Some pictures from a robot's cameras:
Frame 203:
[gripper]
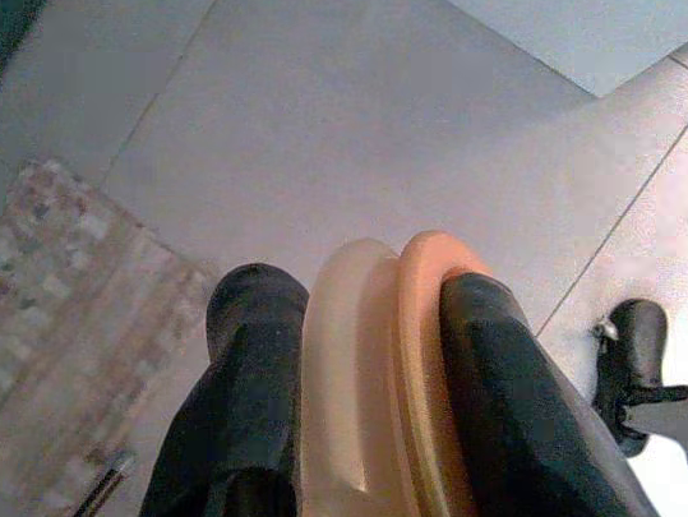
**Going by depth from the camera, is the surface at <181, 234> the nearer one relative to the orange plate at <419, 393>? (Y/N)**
N.

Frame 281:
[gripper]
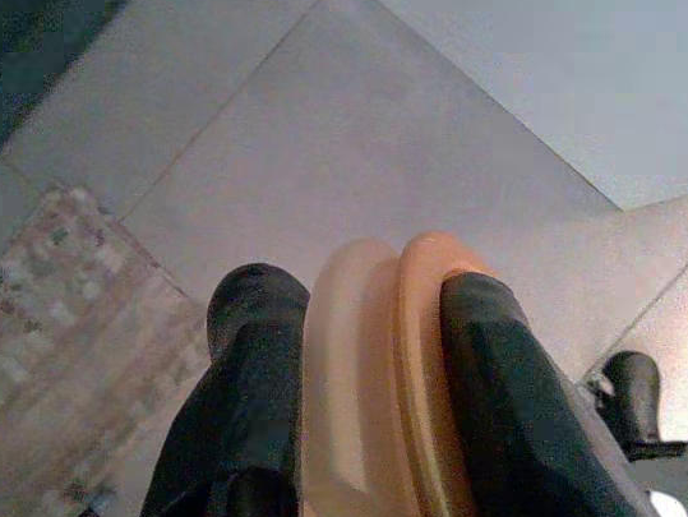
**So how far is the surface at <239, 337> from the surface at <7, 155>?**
78.3 centimeters.

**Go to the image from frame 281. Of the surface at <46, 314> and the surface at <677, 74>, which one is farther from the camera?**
The surface at <46, 314>.

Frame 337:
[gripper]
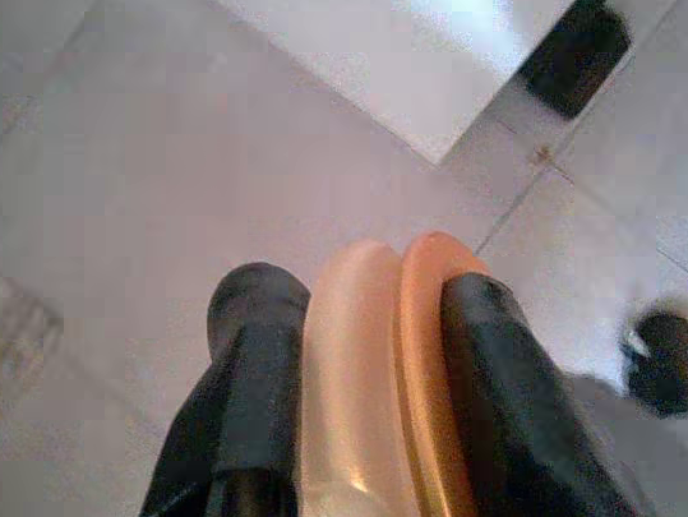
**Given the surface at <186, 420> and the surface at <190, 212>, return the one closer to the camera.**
The surface at <186, 420>.

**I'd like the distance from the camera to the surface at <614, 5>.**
64.4 centimeters.

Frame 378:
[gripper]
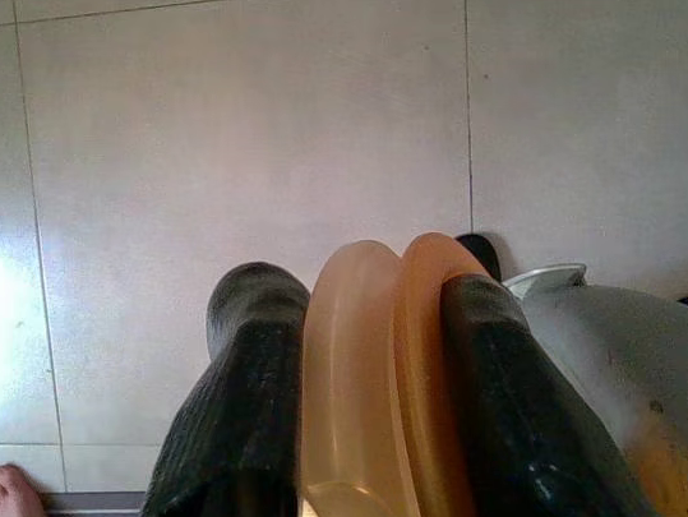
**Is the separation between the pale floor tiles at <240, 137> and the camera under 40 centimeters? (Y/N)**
N.

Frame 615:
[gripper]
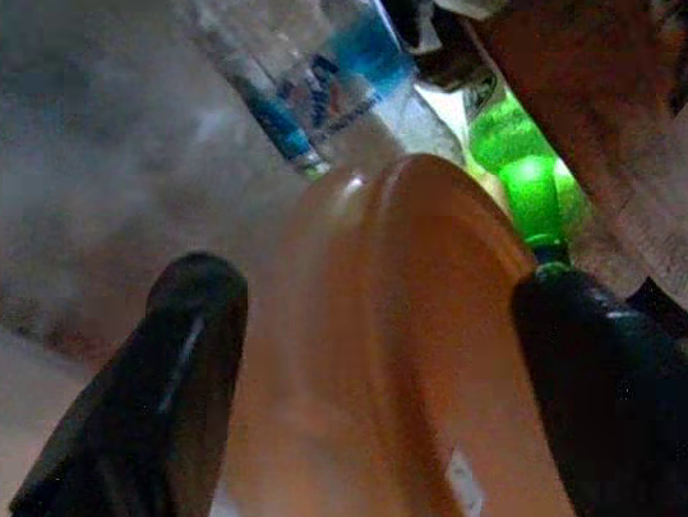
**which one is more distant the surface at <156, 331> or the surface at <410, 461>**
The surface at <410, 461>.

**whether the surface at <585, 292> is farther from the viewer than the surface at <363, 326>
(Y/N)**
N.

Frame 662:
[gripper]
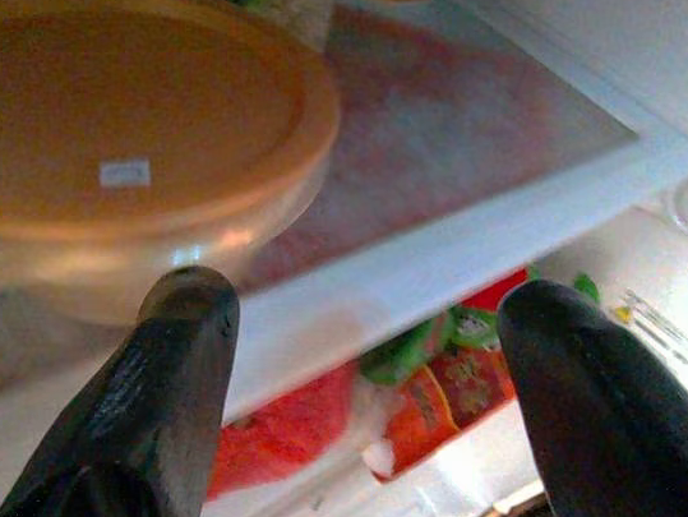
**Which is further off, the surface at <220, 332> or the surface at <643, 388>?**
The surface at <220, 332>.

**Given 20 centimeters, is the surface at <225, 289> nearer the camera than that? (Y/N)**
Y.

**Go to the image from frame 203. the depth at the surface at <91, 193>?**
68.7 centimeters.

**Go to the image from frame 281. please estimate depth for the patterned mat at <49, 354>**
67.8 centimeters.

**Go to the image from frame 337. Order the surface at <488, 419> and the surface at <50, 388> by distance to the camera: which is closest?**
The surface at <488, 419>.

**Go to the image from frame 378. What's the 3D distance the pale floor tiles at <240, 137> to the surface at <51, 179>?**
28.3 centimeters.

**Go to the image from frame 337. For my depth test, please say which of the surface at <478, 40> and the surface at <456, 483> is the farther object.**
The surface at <478, 40>.

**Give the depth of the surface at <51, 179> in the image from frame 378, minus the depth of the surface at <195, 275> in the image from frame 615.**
63.3 centimeters.

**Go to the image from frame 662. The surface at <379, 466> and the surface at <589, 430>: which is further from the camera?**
The surface at <379, 466>.

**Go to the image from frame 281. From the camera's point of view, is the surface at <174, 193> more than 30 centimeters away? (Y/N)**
Y.

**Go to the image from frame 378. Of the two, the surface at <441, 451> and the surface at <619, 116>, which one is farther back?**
The surface at <619, 116>.

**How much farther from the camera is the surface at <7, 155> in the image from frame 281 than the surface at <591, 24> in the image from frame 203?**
17.4 centimeters.

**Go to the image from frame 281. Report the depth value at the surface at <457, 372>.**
6.9 centimeters.

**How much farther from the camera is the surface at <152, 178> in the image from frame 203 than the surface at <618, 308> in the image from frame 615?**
60.7 centimeters.

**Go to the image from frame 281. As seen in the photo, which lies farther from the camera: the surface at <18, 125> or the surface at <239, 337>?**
The surface at <18, 125>.

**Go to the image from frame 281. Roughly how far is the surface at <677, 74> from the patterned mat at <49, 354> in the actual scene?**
75.7 centimeters.

